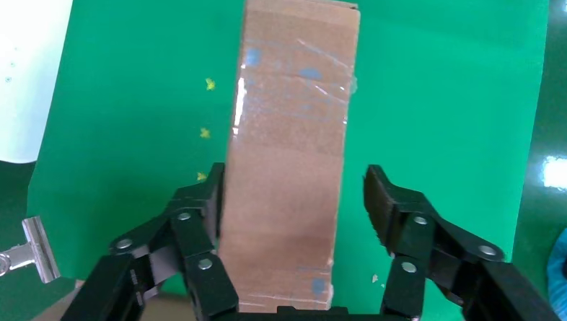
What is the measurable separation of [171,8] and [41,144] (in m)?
0.225

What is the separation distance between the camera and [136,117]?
1.224ft

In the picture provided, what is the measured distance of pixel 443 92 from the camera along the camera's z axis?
38.4cm

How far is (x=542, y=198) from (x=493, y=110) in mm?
131

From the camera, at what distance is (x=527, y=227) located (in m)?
0.400

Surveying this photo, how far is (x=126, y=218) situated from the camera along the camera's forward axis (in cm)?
37.0

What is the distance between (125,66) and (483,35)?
1.430ft

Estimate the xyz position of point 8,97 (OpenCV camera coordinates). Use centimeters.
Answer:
(-33.8, -7.8, 37.8)

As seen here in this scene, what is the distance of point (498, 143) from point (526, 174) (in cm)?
6.2

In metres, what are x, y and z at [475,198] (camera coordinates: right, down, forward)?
(0.232, 0.046, 0.382)

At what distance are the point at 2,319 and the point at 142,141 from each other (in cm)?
28.9

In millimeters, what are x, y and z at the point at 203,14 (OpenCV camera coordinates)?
(-96, -173, 373)

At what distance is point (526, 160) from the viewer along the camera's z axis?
388 millimetres

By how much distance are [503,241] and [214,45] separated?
0.420 metres

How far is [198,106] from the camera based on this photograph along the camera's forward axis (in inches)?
14.75

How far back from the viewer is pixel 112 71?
0.372 meters

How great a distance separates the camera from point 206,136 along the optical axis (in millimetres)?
374

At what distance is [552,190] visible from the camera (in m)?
0.401
